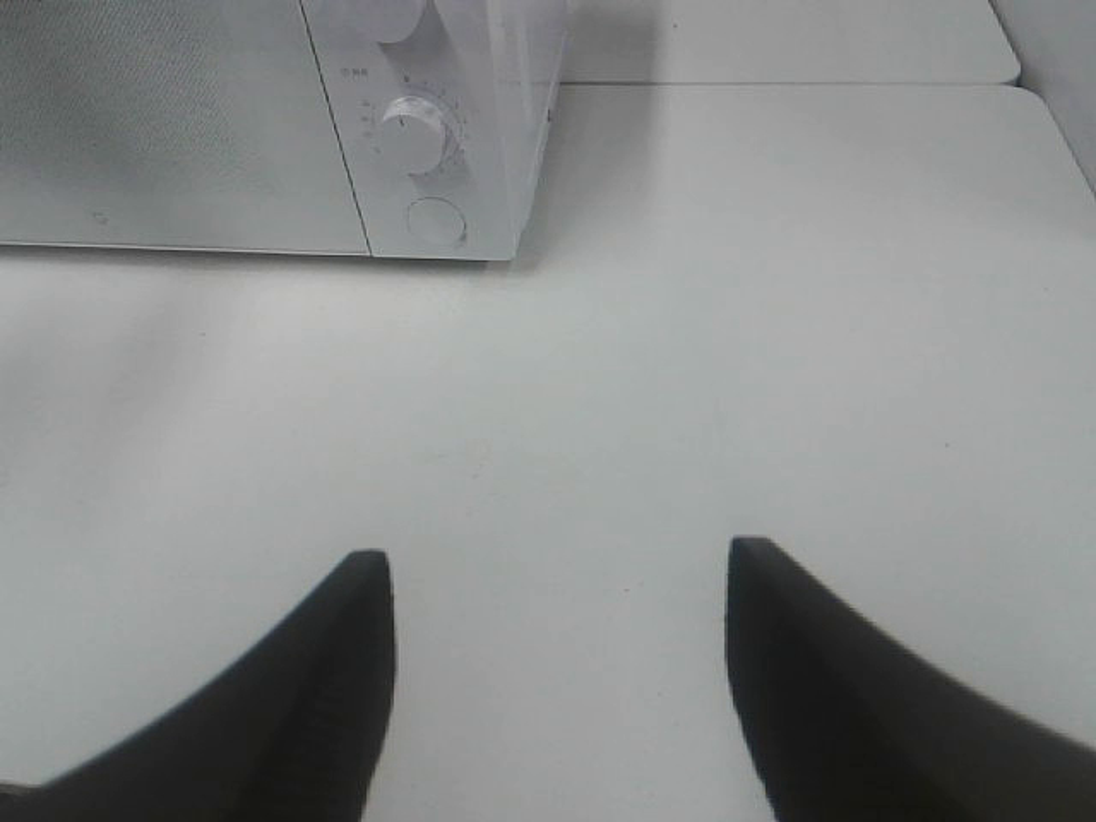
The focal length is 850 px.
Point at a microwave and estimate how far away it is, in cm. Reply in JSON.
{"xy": [295, 127], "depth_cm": 46.0}
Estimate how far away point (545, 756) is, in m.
0.339
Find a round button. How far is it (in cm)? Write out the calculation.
Pixel: (435, 221)
Endpoints: (408, 222), (464, 222)
Span in pixels = 464 - 408 = 56 px
Physical span: about 3.3 cm
Distance from the camera = focal length * physical span / span in pixels = 850 * 3.3 / 56 = 50.1 cm
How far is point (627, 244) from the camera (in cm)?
54.7
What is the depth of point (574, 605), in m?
0.380
